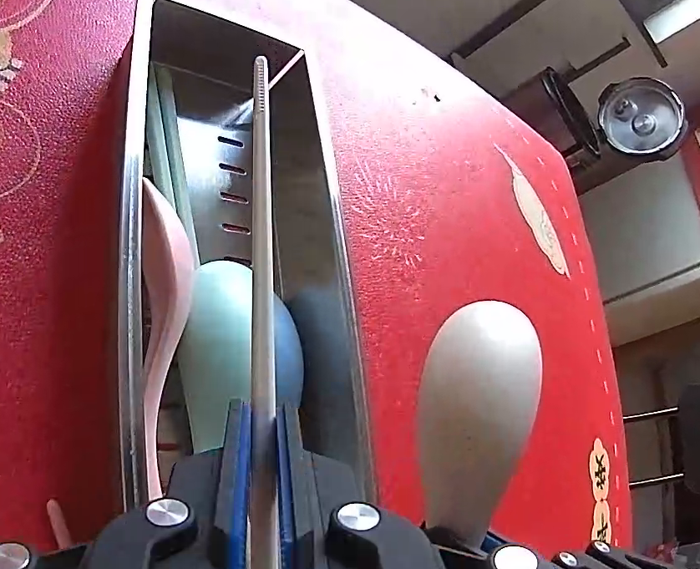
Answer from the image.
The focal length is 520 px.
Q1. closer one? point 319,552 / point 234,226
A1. point 319,552

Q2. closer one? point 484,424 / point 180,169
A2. point 484,424

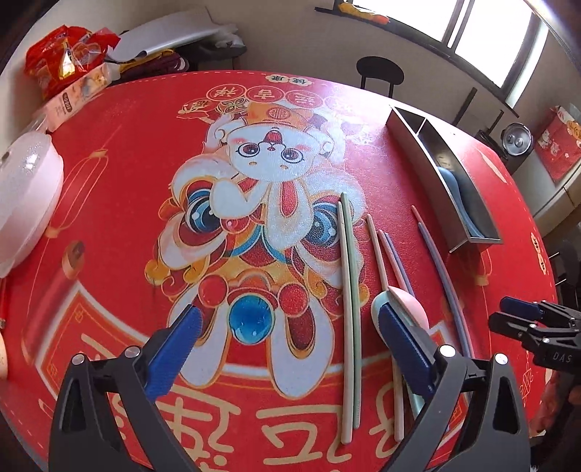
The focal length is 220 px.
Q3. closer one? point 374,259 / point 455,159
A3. point 374,259

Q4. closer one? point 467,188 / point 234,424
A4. point 234,424

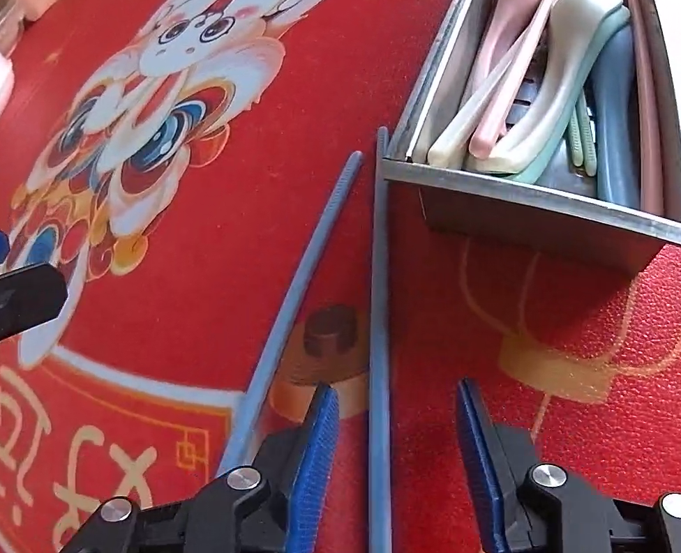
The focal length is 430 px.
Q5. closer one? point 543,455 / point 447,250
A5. point 543,455

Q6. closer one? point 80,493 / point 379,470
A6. point 379,470

